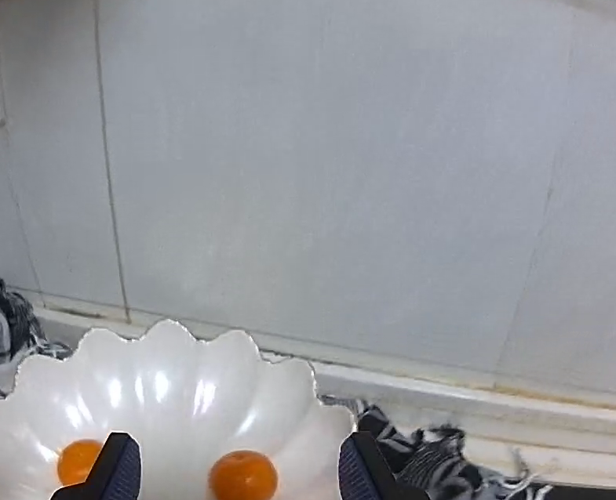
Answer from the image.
point 461,97 further than 5.7 in from cam
yes

Range to point 494,329 in inches?
14

Relative to the camera, is point 94,198 farther off than point 231,24?
yes

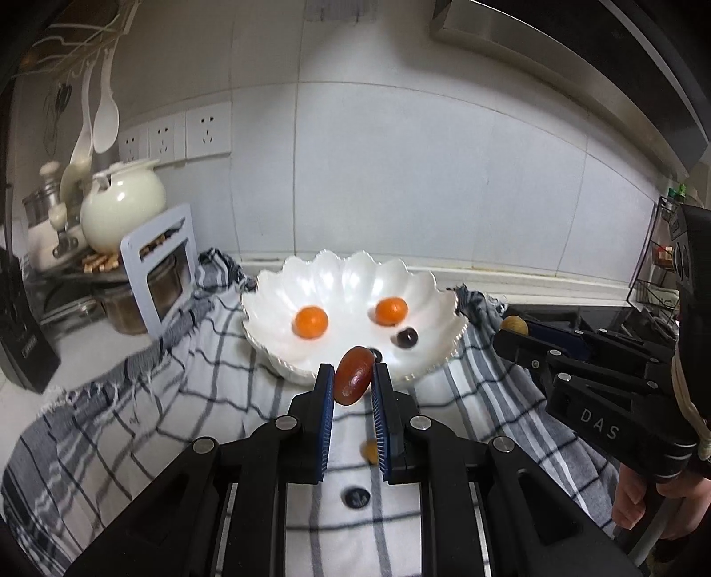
point 181,323 further than 7 in from cam
yes

Range to point 177,441 in inches?
8

Relative to the camera, is point 502,440 farther off than point 301,386?
no

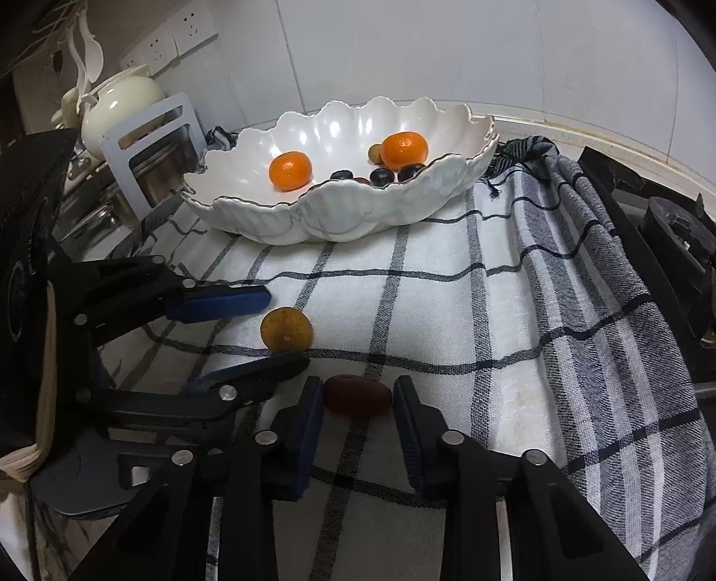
point 539,208 further than 5.7 in from cam
yes

Range to point 438,212 in inches?
9

Relative to the camera, is point 220,477 farther off than point 456,359?
no

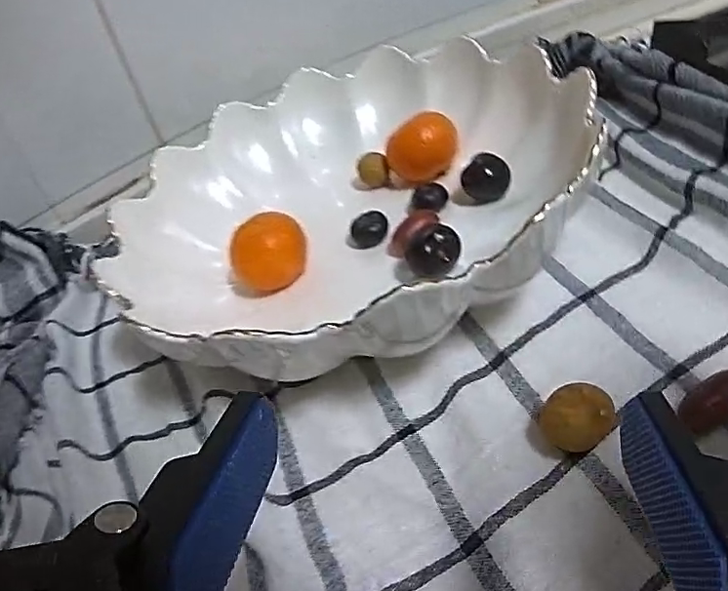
point 169,390 further than 20 in from cam
no

Range to point 78,25 in inches?
14

Relative to the camera, is point 325,346 farther off than point 121,16?
no

